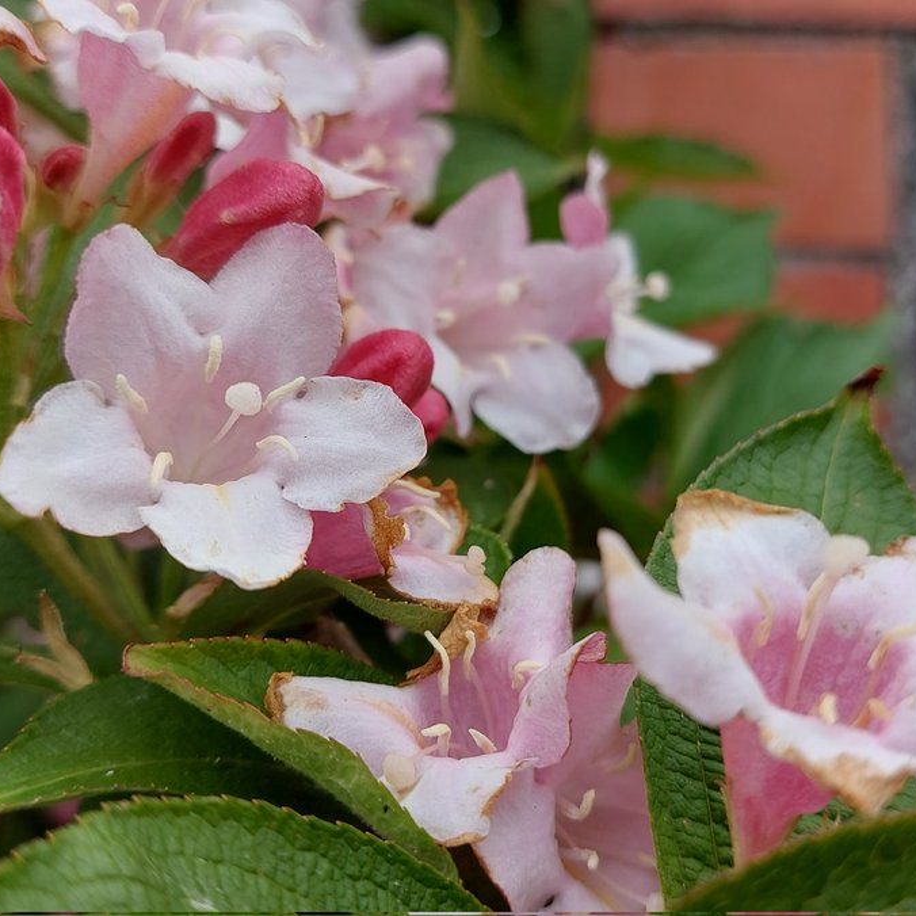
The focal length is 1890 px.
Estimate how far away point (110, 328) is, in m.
0.153
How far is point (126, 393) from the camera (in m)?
0.154
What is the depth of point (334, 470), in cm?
15.4
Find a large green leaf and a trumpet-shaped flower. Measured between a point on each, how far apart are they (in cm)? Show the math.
Large green leaf: at (808, 484), depth ≈ 16.3 cm
Trumpet-shaped flower: at (825, 659), depth ≈ 14.9 cm
Gap across the image ≈ 1.4 cm
Depth gap = 16.3 - 14.9 = 1.4 cm
Distance = sqrt(gap across the image^2 + depth gap^2) = sqrt(1.4^2 + 1.4^2) = 2.0 cm
